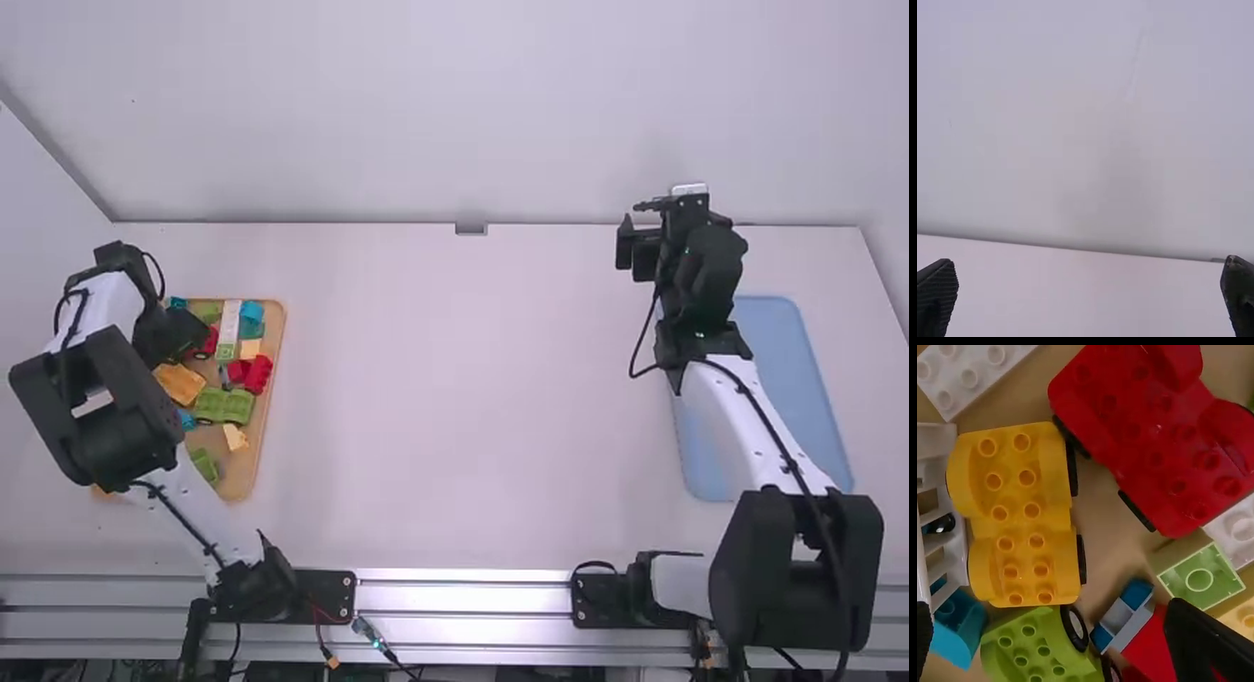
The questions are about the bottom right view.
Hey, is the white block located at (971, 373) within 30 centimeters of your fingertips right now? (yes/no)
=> yes
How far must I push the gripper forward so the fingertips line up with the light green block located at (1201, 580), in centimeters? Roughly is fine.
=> 4 centimeters
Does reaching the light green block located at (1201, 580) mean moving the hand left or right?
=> right
